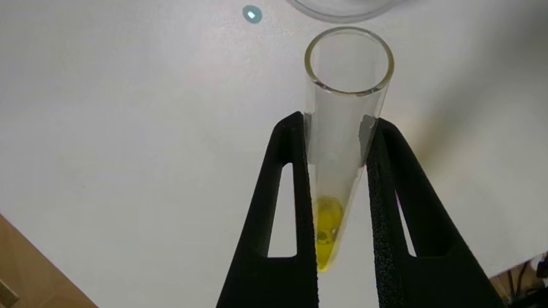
Compute the depth of pixel (126, 264) in camera coordinates. Round it. 41 centimetres
Does pixel (492, 21) appear deeper in the image than pixel (189, 94)? No
Tell me if pixel (472, 171) is beyond 56 centimetres from the camera. No
What's the spatial distance between pixel (189, 94) and pixel (126, 264)? Round it. 19 centimetres
how far away is pixel (184, 302) from the camera in this shot
Round it. 40 centimetres
